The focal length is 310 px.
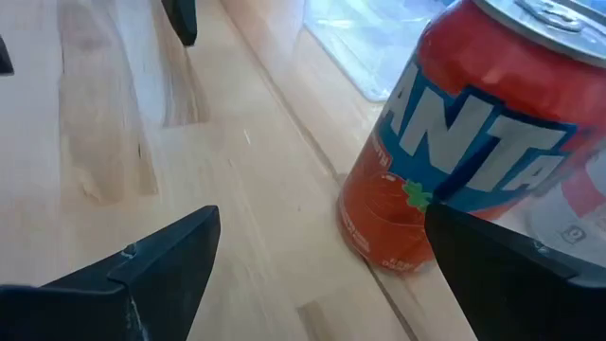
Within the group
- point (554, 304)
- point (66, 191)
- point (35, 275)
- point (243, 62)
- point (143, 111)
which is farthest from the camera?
point (243, 62)

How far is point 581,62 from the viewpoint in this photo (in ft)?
0.262

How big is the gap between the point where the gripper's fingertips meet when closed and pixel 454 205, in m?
0.047

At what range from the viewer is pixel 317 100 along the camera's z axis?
0.799 ft

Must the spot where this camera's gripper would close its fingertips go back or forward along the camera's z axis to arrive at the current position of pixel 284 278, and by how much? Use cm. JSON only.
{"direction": "forward", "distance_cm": 3.7}

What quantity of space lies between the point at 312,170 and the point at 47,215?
137 millimetres

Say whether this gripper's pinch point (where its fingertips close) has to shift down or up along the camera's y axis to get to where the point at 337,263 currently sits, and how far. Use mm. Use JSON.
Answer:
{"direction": "down", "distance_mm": 29}

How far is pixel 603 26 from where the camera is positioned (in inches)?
3.66

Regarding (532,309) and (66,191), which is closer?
(532,309)

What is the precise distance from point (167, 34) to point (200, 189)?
166 millimetres

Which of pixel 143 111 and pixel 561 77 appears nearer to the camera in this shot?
pixel 561 77

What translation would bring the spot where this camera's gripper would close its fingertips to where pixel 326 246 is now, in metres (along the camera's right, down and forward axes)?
(0.003, 0.022, 0.053)

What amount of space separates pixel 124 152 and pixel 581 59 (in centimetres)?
19.7

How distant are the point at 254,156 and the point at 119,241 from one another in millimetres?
85

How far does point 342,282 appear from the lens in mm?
151

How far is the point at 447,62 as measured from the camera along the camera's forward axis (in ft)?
0.305

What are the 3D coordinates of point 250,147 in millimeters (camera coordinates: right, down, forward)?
(-32, -14, 196)

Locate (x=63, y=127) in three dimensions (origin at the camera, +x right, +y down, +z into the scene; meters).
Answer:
(-0.135, -0.024, 0.174)

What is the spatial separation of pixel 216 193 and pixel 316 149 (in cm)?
7.4

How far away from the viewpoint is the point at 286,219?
0.549 feet

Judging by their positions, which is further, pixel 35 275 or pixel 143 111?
pixel 143 111

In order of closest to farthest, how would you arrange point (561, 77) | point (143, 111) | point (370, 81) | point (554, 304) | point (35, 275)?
point (554, 304) → point (561, 77) → point (35, 275) → point (143, 111) → point (370, 81)

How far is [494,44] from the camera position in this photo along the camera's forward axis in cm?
8.6

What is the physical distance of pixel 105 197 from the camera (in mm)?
153

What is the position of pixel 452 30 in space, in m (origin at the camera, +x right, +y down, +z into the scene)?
(0.047, -0.043, 0.094)

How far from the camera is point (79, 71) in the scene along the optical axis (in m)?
0.207

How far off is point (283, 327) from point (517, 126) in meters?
0.116
